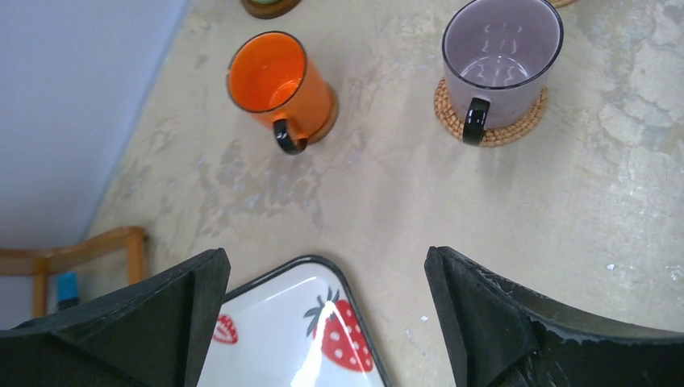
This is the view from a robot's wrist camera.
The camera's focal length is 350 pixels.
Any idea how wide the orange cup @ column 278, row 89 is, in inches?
3 in

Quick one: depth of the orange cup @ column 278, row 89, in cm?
Approximately 39 cm.

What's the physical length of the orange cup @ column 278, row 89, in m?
close to 0.13 m

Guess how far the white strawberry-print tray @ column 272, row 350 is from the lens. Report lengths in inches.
14 in.

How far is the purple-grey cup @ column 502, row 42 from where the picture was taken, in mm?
Roughly 322 mm.

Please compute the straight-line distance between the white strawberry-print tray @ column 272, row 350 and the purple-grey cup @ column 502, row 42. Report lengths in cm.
~38 cm

